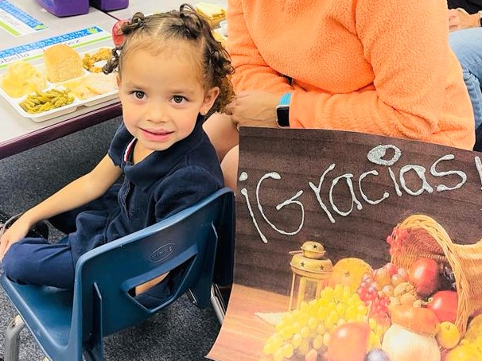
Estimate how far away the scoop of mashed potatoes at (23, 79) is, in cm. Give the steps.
Edge pixels: (0, 81), (46, 80)
Physical span ≈ 10.0 cm
Apparent span = √((46 - 0)² + (81 - 80)²) = 46 px
Focal length ≈ 580 px
Distance from the camera = focal length · physical span / apparent span = 580 · 10.0 / 46 = 126.1 cm
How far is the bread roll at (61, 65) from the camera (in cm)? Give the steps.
Edge pixels: (43, 63), (82, 63)
Physical span ≈ 8.8 cm
Apparent span = 82 - 43 = 39 px
Distance from the camera = focal length · physical span / apparent span = 580 · 8.8 / 39 = 130.9 cm
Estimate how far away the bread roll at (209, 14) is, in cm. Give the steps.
Edge pixels: (197, 3), (218, 26)
Physical span ≈ 8.8 cm
Apparent span = √((218 - 197)² + (26 - 3)²) = 31 px
Distance from the camera = focal length · physical span / apparent span = 580 · 8.8 / 31 = 164.6 cm
